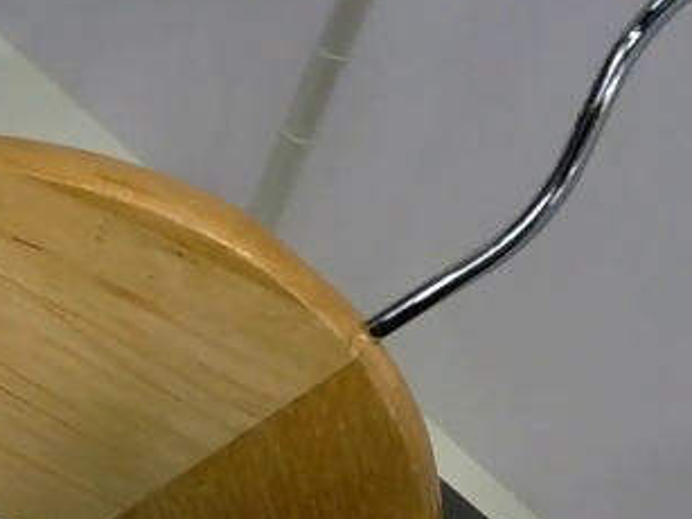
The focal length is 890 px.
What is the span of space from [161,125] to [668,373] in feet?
1.729

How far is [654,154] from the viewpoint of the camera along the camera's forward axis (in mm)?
653

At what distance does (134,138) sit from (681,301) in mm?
552

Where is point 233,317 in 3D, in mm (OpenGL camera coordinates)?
(-12, -6, -91)

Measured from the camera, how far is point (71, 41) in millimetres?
918

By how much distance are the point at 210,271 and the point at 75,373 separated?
2.0cm

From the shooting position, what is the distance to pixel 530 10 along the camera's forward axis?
0.661 meters

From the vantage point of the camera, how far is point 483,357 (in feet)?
2.604

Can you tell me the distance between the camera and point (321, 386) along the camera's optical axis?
0.314 ft

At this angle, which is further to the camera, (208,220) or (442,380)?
(442,380)

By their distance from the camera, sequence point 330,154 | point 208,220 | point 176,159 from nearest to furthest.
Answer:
1. point 208,220
2. point 330,154
3. point 176,159

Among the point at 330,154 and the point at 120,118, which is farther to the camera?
the point at 120,118

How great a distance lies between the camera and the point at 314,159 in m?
0.811

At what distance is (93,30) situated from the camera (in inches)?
35.24

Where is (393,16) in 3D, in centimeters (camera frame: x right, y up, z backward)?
(3.5, 18.8, -71.9)

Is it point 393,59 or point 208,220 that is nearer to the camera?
point 208,220

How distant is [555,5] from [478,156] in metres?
0.127

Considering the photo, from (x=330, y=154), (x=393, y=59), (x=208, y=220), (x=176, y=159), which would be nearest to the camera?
(x=208, y=220)

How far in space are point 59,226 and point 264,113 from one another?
29.37 inches

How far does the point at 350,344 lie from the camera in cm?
9.4

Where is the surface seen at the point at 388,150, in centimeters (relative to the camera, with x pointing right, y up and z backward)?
(3.5, 9.1, -76.6)

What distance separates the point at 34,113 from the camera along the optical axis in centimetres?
91.3
